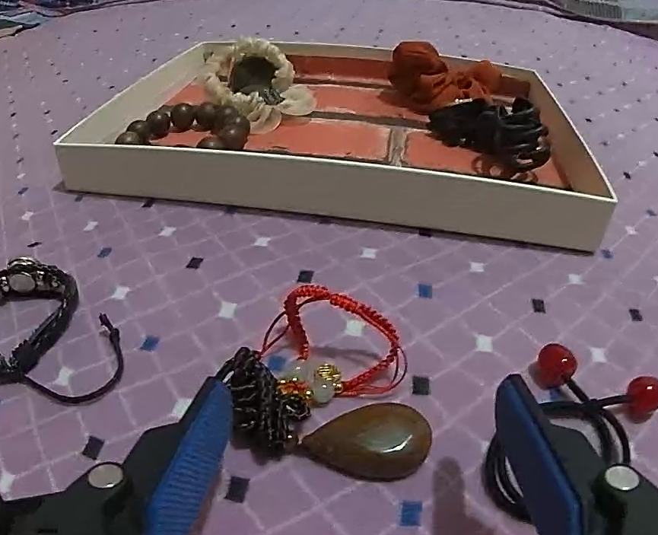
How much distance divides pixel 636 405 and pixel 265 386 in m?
0.135

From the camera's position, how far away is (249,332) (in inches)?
7.24

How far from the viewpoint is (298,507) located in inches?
5.06

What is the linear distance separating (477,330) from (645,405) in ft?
0.252

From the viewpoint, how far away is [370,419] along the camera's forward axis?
0.141 metres

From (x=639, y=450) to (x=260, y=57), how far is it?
0.354 metres

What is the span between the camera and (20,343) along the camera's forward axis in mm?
165

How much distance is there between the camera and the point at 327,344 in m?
0.180

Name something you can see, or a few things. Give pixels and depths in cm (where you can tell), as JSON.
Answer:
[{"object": "orange scrunchie", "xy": [435, 74], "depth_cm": 34.9}, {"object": "brown pendant", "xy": [371, 439], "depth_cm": 13.6}, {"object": "black leather bracelet", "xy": [8, 321]}, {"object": "white tray", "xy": [328, 192], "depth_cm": 23.9}, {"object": "cream scrunchie", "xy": [252, 78], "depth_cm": 35.6}]

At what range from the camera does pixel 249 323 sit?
0.617 ft

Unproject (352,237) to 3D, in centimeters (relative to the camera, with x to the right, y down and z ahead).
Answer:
(1.2, -1.5, 23.6)

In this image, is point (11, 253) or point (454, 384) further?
point (11, 253)

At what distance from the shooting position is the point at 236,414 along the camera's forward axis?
14.0 centimetres

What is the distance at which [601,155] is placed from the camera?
0.322 m

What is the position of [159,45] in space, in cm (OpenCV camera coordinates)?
(-23.6, -30.2, 56.5)

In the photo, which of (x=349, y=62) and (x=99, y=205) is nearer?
(x=99, y=205)

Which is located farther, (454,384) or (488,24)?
(488,24)

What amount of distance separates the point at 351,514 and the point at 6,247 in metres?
0.234
